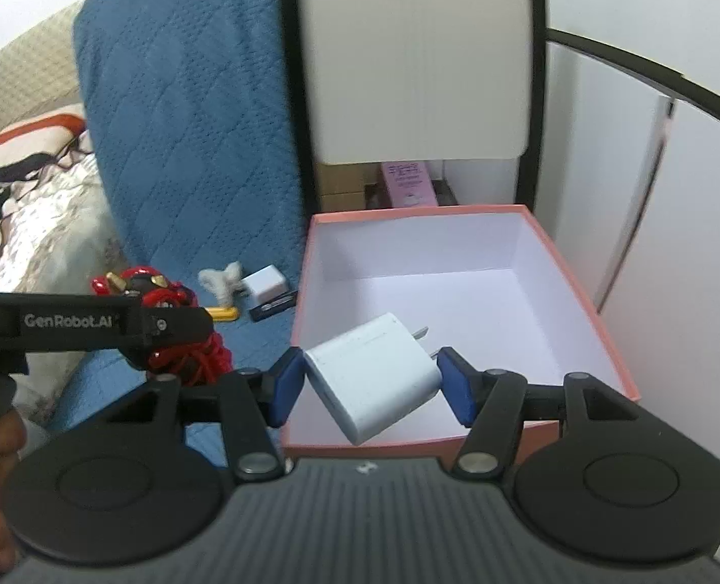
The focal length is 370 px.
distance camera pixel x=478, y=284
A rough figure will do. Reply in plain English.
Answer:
I'd say 22 inches.
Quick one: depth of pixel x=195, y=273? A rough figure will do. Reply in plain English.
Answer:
Roughly 24 inches from the viewpoint.
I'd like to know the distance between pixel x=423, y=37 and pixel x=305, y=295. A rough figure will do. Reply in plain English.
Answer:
Straight line: 14 inches.
